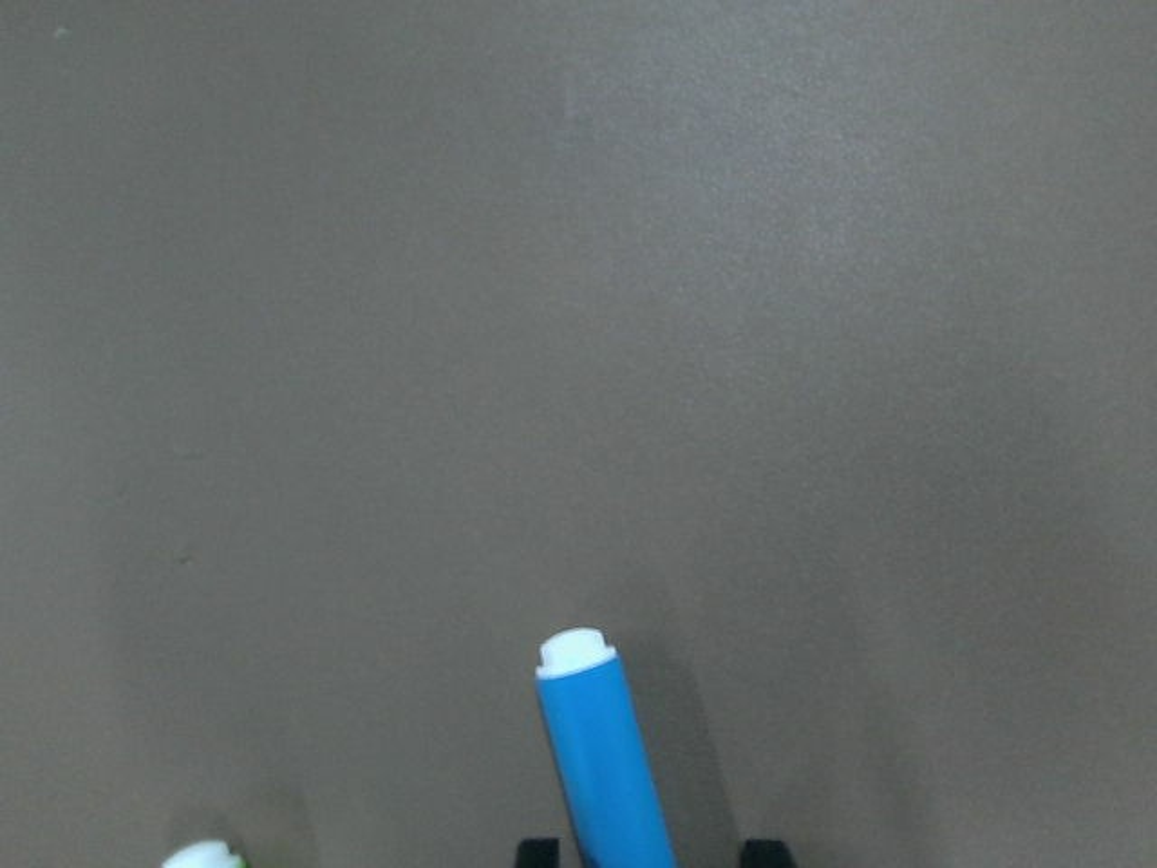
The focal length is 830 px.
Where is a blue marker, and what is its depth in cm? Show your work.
Location: (617, 814)
Edges: (557, 765), (641, 743)
Span in the image = sqrt((641 - 557)^2 + (765 - 743)^2) = 87 px
Actual span ≈ 1.6 cm
Distance = focal length * actual span / span in the image = 830 * 1.6 / 87 = 15.3 cm
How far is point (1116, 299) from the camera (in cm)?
15.8
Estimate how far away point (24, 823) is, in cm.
17.4
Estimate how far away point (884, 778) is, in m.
0.153
